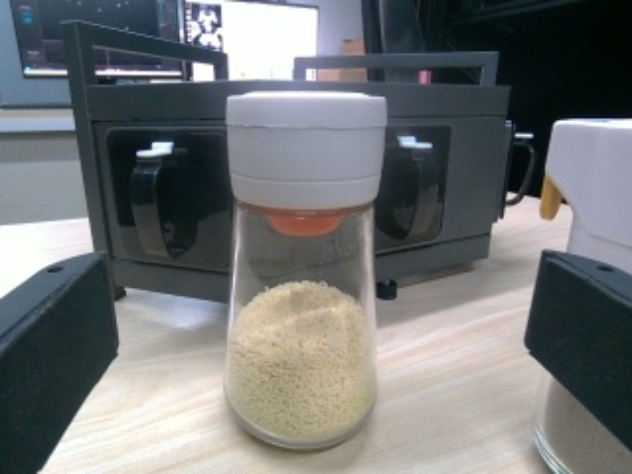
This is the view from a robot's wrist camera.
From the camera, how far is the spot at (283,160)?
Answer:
158 millimeters.
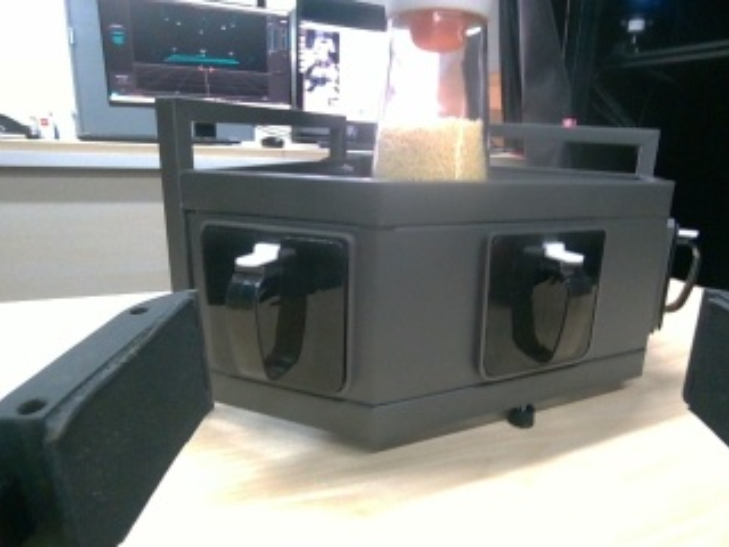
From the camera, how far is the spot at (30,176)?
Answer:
1394 millimeters.
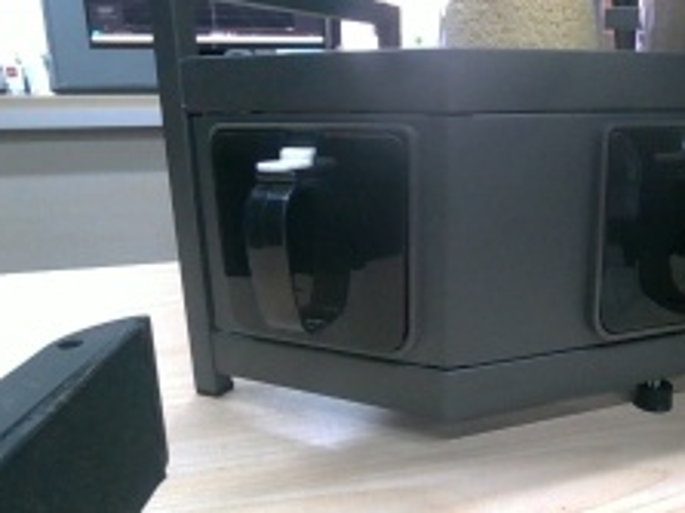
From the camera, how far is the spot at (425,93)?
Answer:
256 millimeters.
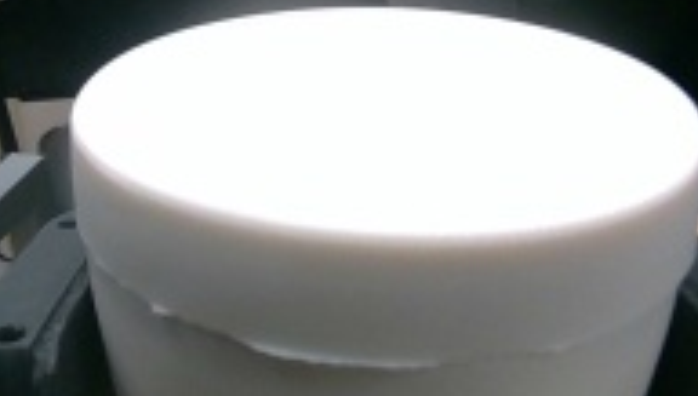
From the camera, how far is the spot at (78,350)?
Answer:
76 millimeters.
